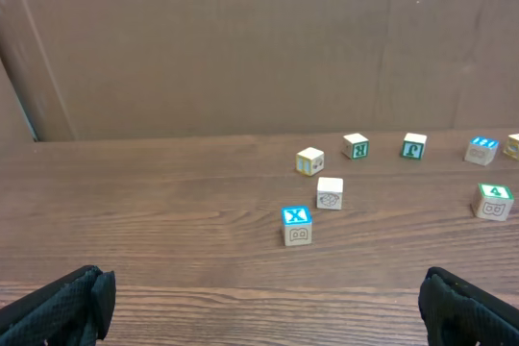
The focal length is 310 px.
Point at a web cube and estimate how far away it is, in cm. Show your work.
Position in the image: (296, 214)
Endpoints: (296, 206), (298, 244)
Size in the image = √((298 − 296)² + (244 − 206)²) = 38 px
Real size ≈ 4.2 cm
Depth = focal length × real size / size in the image = 310 × 4.2 / 38 = 34.3 cm
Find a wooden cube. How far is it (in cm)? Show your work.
Position in the image: (492, 200)
Endpoints: (490, 218), (495, 185)
Size in the image = √((495 − 490)² + (218 − 185)²) = 33 px
Real size ≈ 3.9 cm
Depth = focal length × real size / size in the image = 310 × 3.9 / 33 = 36.6 cm
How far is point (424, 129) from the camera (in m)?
0.60
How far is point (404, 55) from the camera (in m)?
0.54
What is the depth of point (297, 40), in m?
0.55
